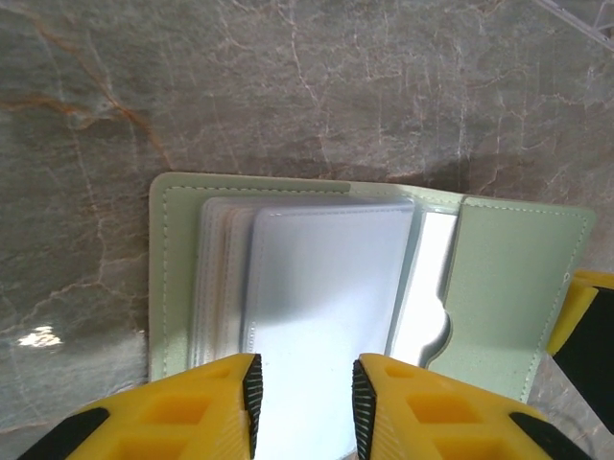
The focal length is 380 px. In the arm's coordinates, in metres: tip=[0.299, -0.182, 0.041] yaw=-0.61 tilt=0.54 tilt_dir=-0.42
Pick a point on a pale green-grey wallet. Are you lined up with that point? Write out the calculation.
Pale green-grey wallet: pixel (516, 249)
Spot straight below the gripper: (265, 321)
Offset right in the image ≈ 0.096 m
Offset up in the image ≈ 0.007 m
Image right, in the arm's axes = (cos(yaw), sin(yaw)) = (cos(-0.61), sin(-0.61)) = (0.820, -0.573)
Image up, in the arm's axes = (-sin(yaw), cos(yaw)) = (0.573, 0.820)
Move = offset right · image right + offset up · image up = 0.096 · (0.820, -0.573) + 0.007 · (0.573, 0.820) = (0.083, -0.049) m
Target = tip + move = (0.299, -0.182) + (0.083, -0.049) = (0.382, -0.231) m
Distance to move = √(0.083² + (-0.049)²) = 0.096 m
Lined up (within 0.02 m)? 0.096 ≥ 0.02, so no
